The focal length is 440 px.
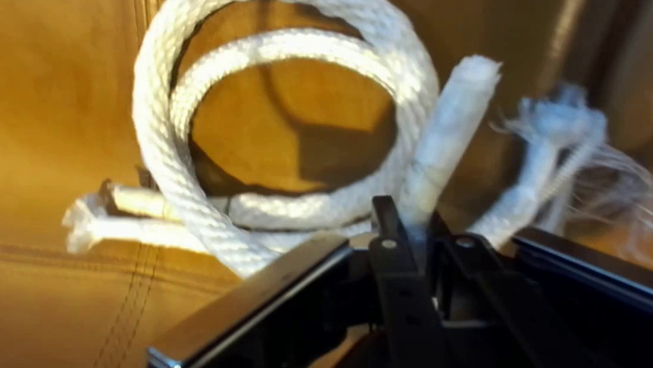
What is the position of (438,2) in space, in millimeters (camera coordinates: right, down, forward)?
(48, -79, 189)

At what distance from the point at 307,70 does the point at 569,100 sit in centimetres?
12.1

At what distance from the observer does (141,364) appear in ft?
0.75

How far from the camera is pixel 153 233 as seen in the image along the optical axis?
0.777 ft

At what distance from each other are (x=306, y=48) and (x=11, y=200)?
19.8cm

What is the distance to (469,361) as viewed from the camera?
8.5cm

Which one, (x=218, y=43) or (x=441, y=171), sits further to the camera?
(x=218, y=43)

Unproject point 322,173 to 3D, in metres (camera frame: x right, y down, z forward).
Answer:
(-0.002, -0.005, 0.233)

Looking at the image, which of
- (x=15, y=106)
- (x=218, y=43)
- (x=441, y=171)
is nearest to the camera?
(x=441, y=171)

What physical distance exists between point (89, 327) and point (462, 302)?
0.21 metres

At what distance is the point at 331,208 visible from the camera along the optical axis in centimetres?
22.6

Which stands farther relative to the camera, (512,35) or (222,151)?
(222,151)

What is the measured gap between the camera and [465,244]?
131mm

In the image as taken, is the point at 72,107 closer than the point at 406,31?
No

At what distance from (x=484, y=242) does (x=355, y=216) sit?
0.314 ft

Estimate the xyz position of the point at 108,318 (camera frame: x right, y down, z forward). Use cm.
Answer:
(-12.2, 7.5, 24.6)

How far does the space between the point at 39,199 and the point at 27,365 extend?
0.301 ft

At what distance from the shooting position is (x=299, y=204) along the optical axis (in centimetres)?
23.0

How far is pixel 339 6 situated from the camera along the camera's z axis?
0.610ft

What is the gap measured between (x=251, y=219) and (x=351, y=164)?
0.06m

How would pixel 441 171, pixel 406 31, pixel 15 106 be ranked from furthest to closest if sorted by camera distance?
pixel 15 106, pixel 406 31, pixel 441 171

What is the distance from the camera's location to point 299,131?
0.23 meters

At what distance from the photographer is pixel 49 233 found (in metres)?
0.26
